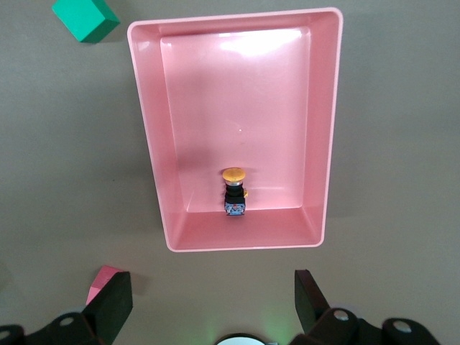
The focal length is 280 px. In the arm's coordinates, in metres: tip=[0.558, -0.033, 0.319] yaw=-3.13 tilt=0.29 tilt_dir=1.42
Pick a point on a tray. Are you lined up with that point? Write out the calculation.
Tray: pixel (152, 144)
Where the gripper would land: (231, 132)
Gap right in the picture ≈ -0.107 m
Gap up in the picture ≈ 0.007 m (measured in the arm's xy plane; from this camera angle, the point appears below the landing spot)
Picture right, in the arm's axes = (cos(yaw), sin(yaw)) = (cos(-3.13), sin(-3.13)) = (-1.000, -0.012)
Picture up, in the arm's axes = (-sin(yaw), cos(yaw)) = (0.012, -1.000)
Move = gap right × picture right + gap up × picture up = -0.107 × (-1.000, -0.012) + 0.007 × (0.012, -1.000) = (0.107, -0.006) m
Goal = tip + move = (0.558, -0.033) + (0.107, -0.006) = (0.665, -0.039) m
Length of the move = √(0.107² + (-0.006)²) = 0.107 m
Lined up (within 0.02 m)? 0.107 ≥ 0.02, so no
